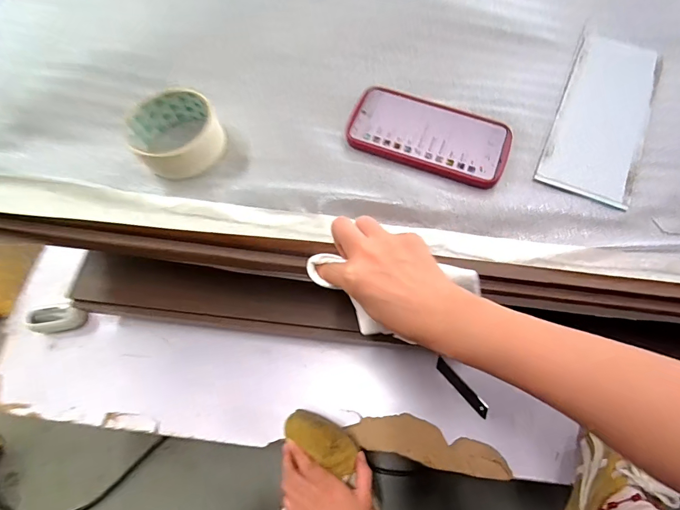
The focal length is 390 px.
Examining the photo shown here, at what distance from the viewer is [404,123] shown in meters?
0.412

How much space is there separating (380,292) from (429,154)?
17.8cm

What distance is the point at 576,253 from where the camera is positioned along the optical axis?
34.9cm

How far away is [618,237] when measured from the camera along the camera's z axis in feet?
1.186

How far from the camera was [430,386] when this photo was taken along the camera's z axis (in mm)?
558

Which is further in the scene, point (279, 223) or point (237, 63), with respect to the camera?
point (237, 63)

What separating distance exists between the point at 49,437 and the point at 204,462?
29.4 cm

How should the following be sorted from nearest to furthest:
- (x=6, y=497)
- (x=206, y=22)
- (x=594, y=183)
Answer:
(x=594, y=183), (x=206, y=22), (x=6, y=497)

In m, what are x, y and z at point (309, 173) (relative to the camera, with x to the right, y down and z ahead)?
(-0.029, -0.083, 0.404)

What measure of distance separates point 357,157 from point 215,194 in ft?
0.487

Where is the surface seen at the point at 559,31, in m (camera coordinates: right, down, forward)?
(0.276, -0.281, 0.464)

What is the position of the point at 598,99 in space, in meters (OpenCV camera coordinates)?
(0.294, -0.177, 0.416)

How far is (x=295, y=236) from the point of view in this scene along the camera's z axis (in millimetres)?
385

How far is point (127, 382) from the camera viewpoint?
60.1cm

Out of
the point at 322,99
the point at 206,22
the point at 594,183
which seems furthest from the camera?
the point at 206,22

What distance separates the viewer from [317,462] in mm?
489

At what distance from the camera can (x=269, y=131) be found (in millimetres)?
438

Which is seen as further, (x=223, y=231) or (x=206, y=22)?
(x=206, y=22)

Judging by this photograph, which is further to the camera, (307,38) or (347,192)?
(307,38)

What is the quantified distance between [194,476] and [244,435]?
0.239m

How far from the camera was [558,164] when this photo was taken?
391 millimetres

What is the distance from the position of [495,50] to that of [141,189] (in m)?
0.427

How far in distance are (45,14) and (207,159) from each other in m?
0.303
